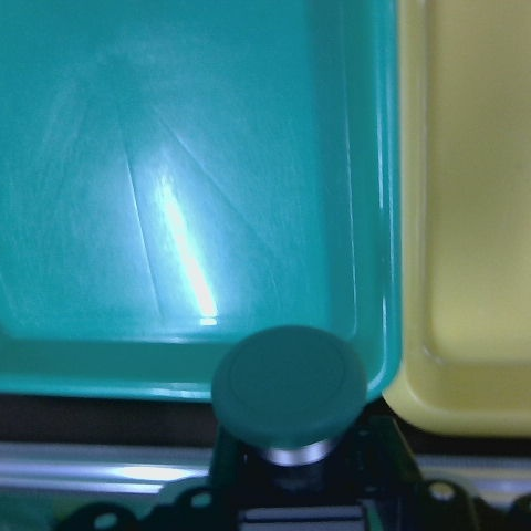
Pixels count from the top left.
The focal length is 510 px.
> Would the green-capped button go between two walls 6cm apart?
Yep.
